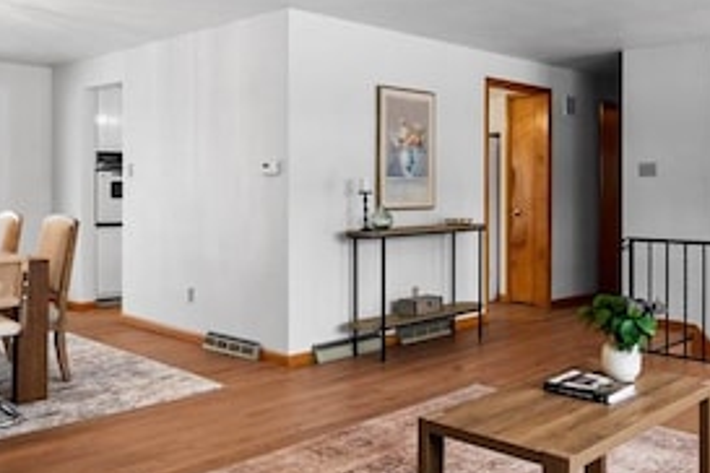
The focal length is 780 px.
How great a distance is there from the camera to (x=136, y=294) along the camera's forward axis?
22.2 ft

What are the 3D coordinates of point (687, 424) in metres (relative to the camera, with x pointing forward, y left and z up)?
(3.72, -1.64, -0.92)

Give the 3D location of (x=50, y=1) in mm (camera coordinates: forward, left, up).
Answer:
(5009, 1894, 1490)

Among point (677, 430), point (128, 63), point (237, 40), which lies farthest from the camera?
point (128, 63)

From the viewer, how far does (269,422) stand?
4.04 meters

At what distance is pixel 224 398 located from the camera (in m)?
4.49

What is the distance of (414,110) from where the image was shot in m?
6.01

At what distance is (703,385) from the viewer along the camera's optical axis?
8.76ft

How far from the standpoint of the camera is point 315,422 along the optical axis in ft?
13.2

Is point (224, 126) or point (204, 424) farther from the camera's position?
point (224, 126)

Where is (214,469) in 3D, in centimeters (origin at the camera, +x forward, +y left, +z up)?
(342, 58, -98)

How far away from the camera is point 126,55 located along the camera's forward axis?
6825 mm

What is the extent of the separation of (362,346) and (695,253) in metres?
2.88

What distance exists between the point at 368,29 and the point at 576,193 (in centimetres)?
316

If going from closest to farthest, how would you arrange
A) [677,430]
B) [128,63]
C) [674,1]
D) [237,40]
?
1. [677,430]
2. [674,1]
3. [237,40]
4. [128,63]

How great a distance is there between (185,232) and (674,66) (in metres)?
4.17

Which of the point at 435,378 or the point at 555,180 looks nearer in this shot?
the point at 435,378

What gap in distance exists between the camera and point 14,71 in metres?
7.66

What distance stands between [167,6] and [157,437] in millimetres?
2774

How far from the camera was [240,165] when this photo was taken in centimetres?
563

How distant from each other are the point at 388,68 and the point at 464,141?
3.53 ft

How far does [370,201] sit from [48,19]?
8.48ft

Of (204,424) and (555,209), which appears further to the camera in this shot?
(555,209)
